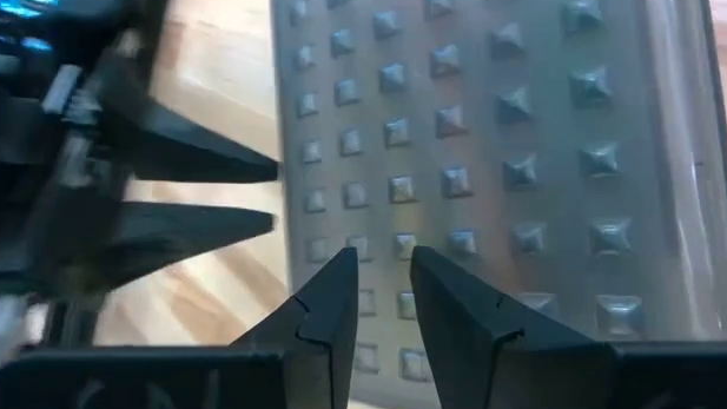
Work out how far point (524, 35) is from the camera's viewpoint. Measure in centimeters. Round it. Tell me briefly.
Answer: It's roughly 10cm from the lens.
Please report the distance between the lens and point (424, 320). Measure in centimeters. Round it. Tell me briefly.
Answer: The depth is 10cm.
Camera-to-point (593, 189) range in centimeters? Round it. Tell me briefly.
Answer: Looks like 9cm.
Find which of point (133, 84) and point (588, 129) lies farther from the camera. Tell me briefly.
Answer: Looks like point (133, 84).
